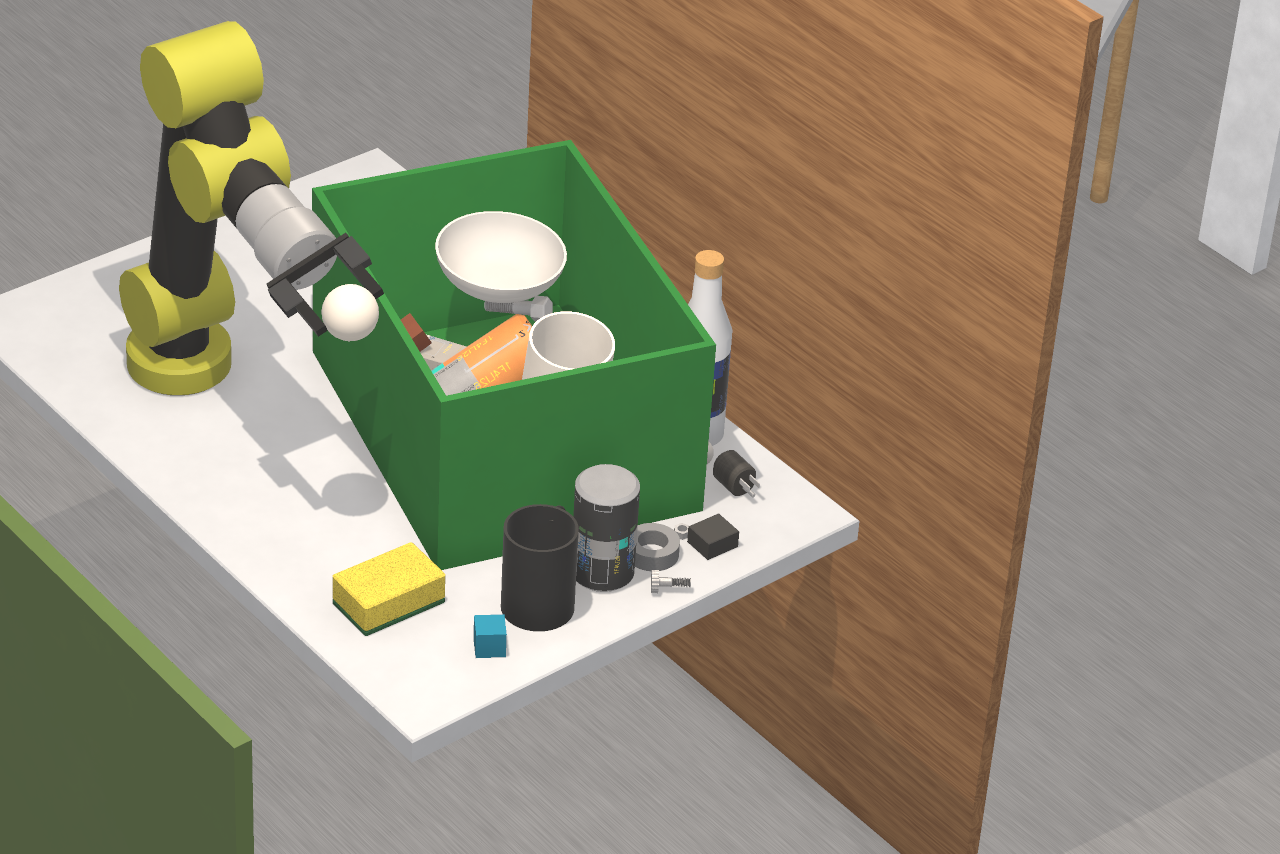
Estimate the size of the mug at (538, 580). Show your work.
Actual size ≈ 12.9 cm
Endpoints: (537, 631), (542, 504)
Size in the image = √((542 − 537)² + (631 − 504)²) = 127 px
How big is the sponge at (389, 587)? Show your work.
Actual size ≈ 10.9 cm
Endpoints: (339, 609), (438, 567)
Size in the image = √((438 − 339)² + (609 − 567)²) = 108 px
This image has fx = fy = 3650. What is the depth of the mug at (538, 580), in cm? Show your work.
Depth = focal length × actual size / size in the image = 3650 × 12.9 / 127 = 370.7 cm
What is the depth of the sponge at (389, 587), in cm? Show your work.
Depth = focal length × actual size / size in the image = 3650 × 10.9 / 108 = 368.4 cm
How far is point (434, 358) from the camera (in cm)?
397.1
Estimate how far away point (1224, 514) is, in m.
5.047
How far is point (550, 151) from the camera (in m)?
4.007
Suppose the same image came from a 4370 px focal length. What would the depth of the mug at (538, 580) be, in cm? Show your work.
Depth = focal length × actual size / size in the image = 4370 × 12.9 / 127 = 443.9 cm
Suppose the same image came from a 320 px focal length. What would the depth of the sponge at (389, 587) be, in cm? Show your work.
Depth = focal length × actual size / size in the image = 320 × 10.9 / 108 = 32.3 cm
